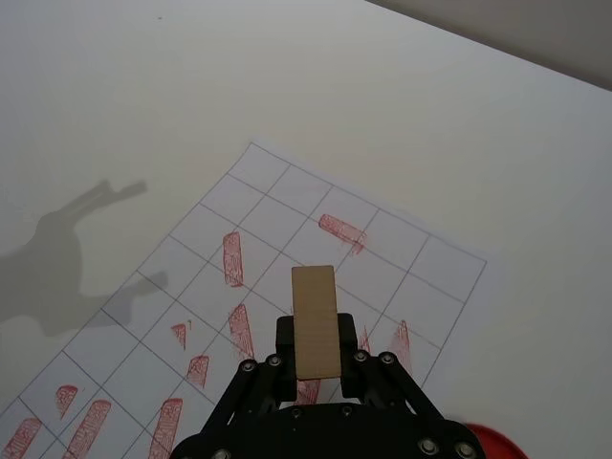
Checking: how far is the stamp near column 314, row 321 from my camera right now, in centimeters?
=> about 15.5 cm
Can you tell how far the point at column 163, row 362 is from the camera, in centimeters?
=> about 22.8 cm
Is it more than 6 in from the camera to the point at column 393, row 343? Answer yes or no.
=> yes
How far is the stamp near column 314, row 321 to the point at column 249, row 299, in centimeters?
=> about 9.6 cm
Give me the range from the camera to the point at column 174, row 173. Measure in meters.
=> about 0.294 m
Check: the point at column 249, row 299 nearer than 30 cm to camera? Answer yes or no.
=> yes
